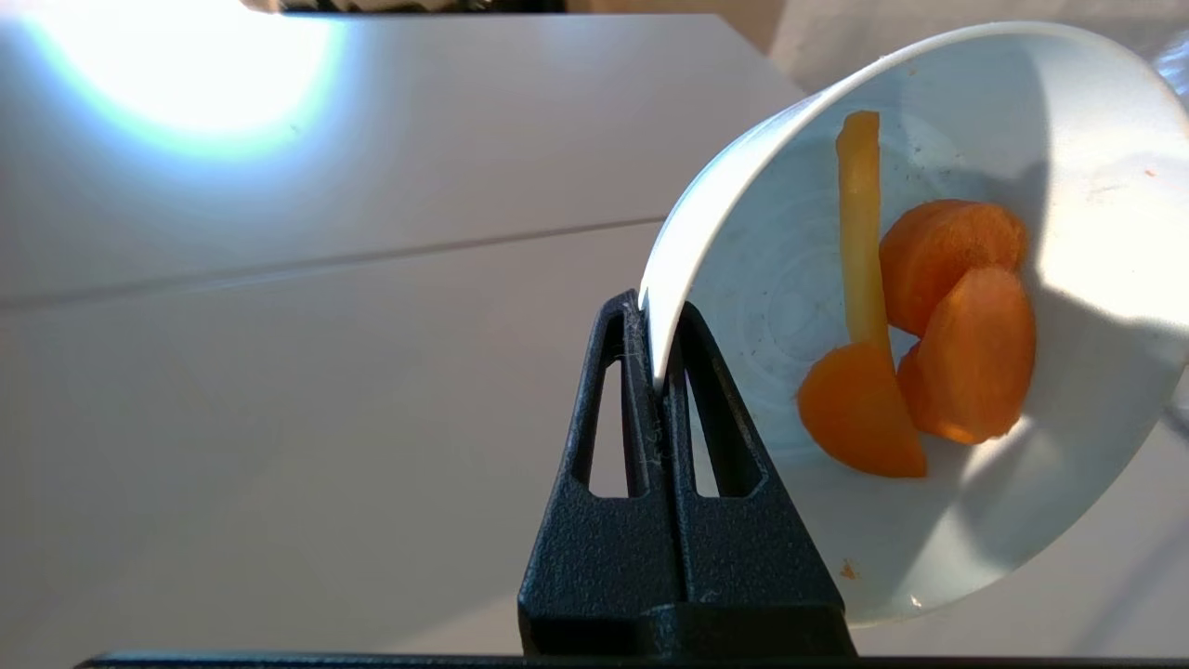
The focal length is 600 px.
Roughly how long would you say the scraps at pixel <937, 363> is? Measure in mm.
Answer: 50 mm.
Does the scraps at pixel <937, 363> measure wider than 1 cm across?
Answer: Yes.
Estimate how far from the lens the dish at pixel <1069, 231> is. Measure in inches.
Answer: Maybe 6.4 in.
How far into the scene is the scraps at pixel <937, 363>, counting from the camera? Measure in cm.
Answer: 16.7 cm or so.
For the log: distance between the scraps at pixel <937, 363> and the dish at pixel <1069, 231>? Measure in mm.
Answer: They're about 50 mm apart.
